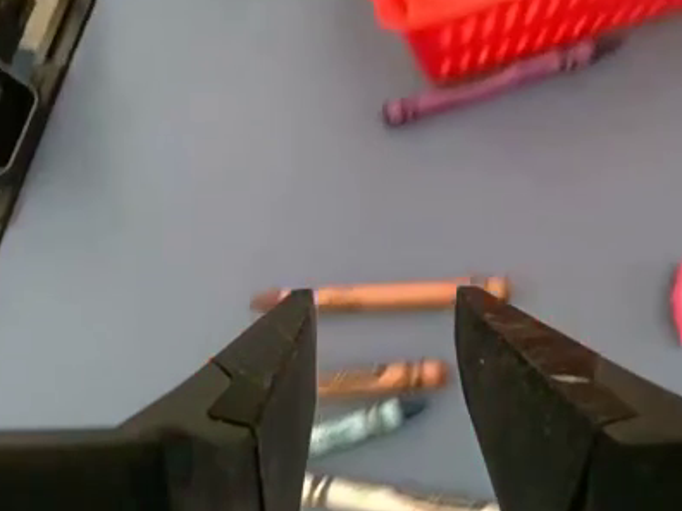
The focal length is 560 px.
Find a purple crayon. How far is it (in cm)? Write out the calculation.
Pixel: (564, 59)
Edges: (383, 117), (621, 43)
Apparent size = √((621 − 383)² + (117 − 43)²) = 249 px
True size ≈ 9.3 cm
Depth = focal length × true size / apparent size = 560 × 9.3 / 249 = 20.9 cm
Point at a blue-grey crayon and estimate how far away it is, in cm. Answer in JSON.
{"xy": [338, 434], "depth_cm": 18.8}
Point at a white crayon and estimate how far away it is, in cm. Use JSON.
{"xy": [326, 496], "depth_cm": 18.0}
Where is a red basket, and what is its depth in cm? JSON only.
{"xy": [488, 6], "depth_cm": 16.4}
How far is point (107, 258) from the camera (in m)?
0.230
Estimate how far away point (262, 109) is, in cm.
23.6
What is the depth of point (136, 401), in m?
0.209
